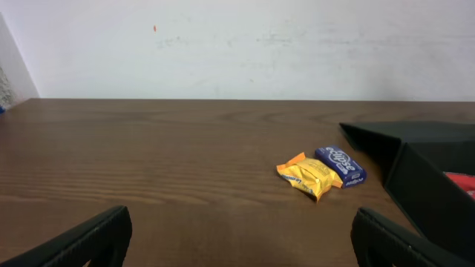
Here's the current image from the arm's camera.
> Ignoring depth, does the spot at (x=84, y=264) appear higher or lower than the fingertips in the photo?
The spot at (x=84, y=264) is lower in the photo.
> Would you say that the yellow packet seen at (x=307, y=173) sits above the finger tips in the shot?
Yes.
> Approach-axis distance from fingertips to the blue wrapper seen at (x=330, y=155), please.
Roughly 247 mm.
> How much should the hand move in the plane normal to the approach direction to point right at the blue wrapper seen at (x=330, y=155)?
The alignment correction needed for the blue wrapper seen at (x=330, y=155) in the tool frame is 140 mm to the right and 120 mm down.
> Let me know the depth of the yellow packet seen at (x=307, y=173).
Looks like 332 mm.
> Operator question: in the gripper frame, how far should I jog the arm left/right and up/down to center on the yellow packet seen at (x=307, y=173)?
It's 94 mm to the right and 123 mm down in the gripper's frame.
